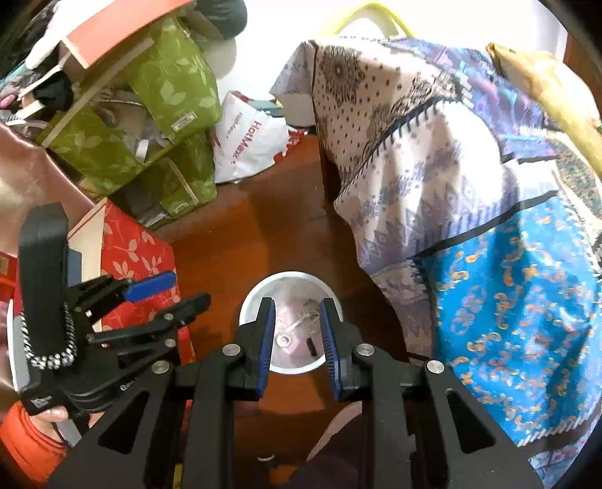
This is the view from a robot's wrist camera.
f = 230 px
<question>What's the range from the camera to the white plastic bag near [249, 138]? Give it in m.</question>
<answer>0.672</answer>
<question>between the spot at [366, 181] and the spot at [481, 184] which is further from camera</question>
<answer>spot at [366, 181]</answer>
<question>Is it the spot at [357, 90] or the spot at [181, 248] that's closer to the camera?</question>
<answer>spot at [357, 90]</answer>
<question>Tell me the distance from the camera to the spot at [435, 184]. Give it in m.</question>
<answer>0.161</answer>
<question>what depth is the spot at [355, 280] at
Give it in m.</question>
<answer>0.588</answer>
<question>Tell me the distance from the camera to the spot at [332, 97]. Give it in m.</question>
<answer>0.271</answer>
